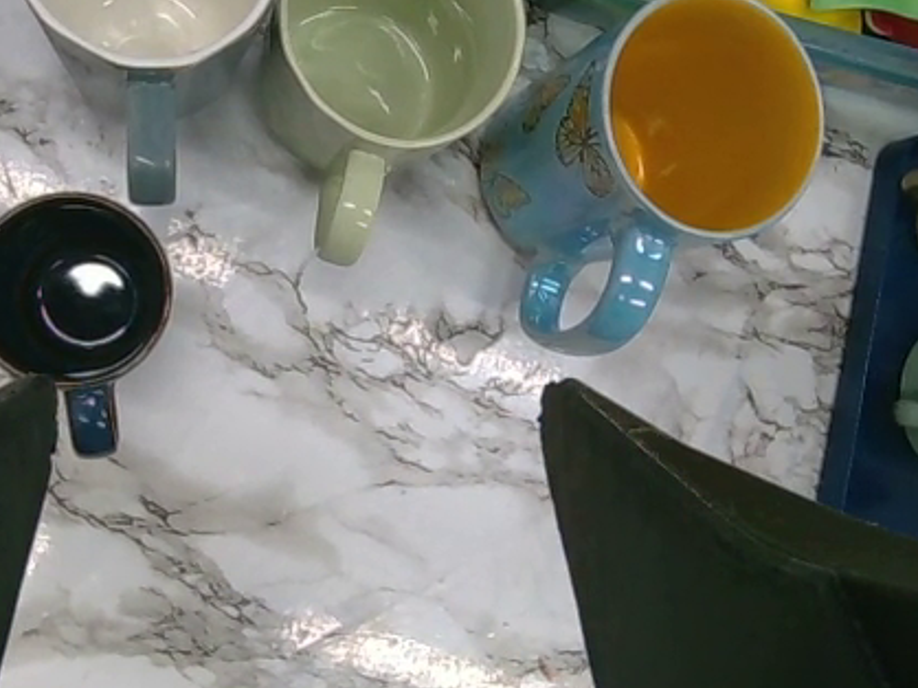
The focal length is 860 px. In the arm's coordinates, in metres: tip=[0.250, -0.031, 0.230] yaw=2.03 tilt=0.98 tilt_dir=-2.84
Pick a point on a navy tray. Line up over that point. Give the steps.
Navy tray: at (877, 480)
Going straight down, the gripper lands at: (204, 381)
Gap right in the picture ≈ 0.327 m
Gap up in the picture ≈ -0.052 m
Picture right, in the arm's axes = (cos(yaw), sin(yaw)) = (cos(2.03), sin(2.03)) = (-0.443, 0.896)
Picture up, in the arm's axes = (-sin(yaw), cos(yaw)) = (-0.896, -0.443)
Move = gap right · picture right + gap up · picture up = 0.327 · (-0.443, 0.896) + (-0.052) · (-0.896, -0.443) = (-0.098, 0.316) m
New position = tip + move = (0.250, -0.031) + (-0.098, 0.316) = (0.152, 0.285) m
Length of the move = √((-0.098)² + 0.316²) = 0.331 m
Lined up to begin with (within 0.02 m)? 0.331 ≥ 0.02, so no
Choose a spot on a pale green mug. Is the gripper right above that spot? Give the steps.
Pale green mug: at (394, 56)
Going straight down, the gripper lands at: (204, 381)
Gap right in the picture ≈ 0.081 m
Gap up in the picture ≈ 0.142 m
Picture right, in the arm's axes = (cos(yaw), sin(yaw)) = (cos(2.03), sin(2.03)) = (-0.443, 0.896)
Picture up, in the arm's axes = (-sin(yaw), cos(yaw)) = (-0.896, -0.443)
Move = gap right · picture right + gap up · picture up = 0.081 · (-0.443, 0.896) + 0.142 · (-0.896, -0.443) = (-0.163, 0.010) m
New position = tip + move = (0.250, -0.031) + (-0.163, 0.010) = (0.087, -0.021) m
Length of the move = √((-0.163)² + 0.010²) = 0.163 m
Lined up (within 0.02 m)? 0.163 ≥ 0.02, so no
